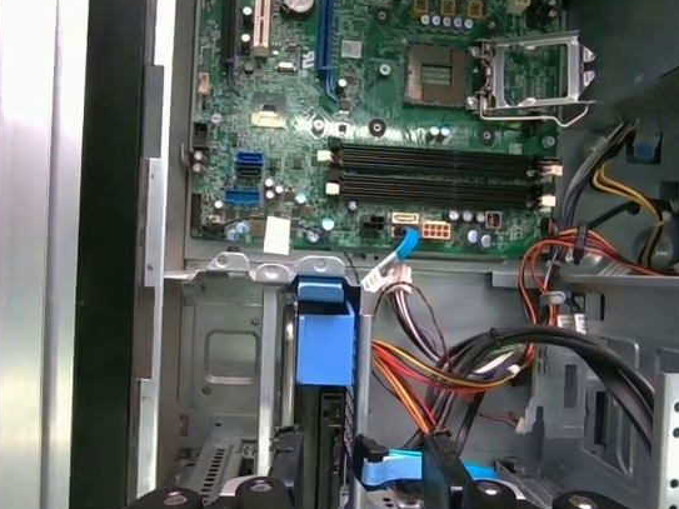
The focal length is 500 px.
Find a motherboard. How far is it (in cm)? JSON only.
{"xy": [342, 128], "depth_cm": 32.5}
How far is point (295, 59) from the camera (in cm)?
32.4
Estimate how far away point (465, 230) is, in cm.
33.1
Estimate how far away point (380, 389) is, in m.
0.34
